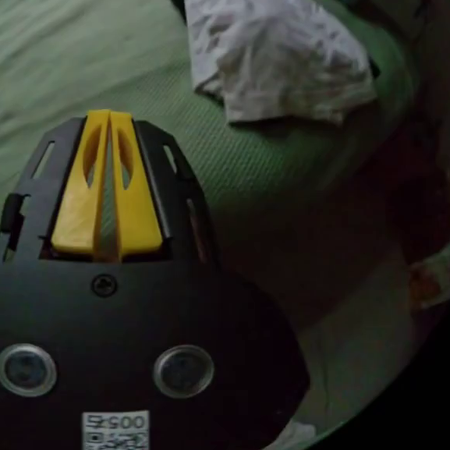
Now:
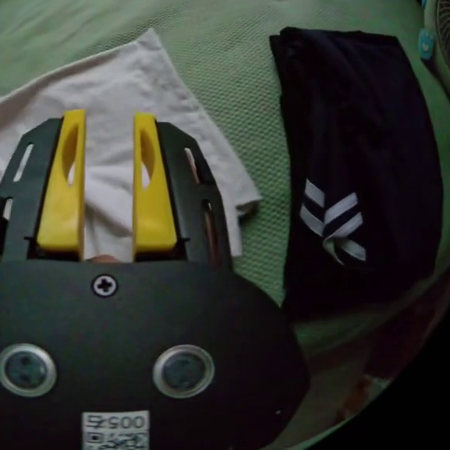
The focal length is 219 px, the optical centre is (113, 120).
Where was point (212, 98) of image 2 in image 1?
[138, 27]
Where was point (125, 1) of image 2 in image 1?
[64, 2]
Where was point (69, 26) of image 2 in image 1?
[20, 25]
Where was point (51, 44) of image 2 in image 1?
[7, 38]
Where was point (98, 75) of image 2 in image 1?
[52, 39]
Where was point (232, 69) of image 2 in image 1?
[147, 12]
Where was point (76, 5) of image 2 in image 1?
[23, 14]
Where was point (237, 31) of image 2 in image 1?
out of view
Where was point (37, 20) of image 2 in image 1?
out of view
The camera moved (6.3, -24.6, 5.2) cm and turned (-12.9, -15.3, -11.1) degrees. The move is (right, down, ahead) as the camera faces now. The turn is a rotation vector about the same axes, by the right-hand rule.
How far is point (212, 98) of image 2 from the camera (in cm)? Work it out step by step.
Match in image 1: (138, 27)
Lens distortion: too large to triangulate
Depth by eye ≈ 32.6 cm
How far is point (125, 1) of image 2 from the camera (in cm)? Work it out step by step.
Match in image 1: (64, 2)
Lens distortion: too large to triangulate
Depth by eye ≈ 54.0 cm
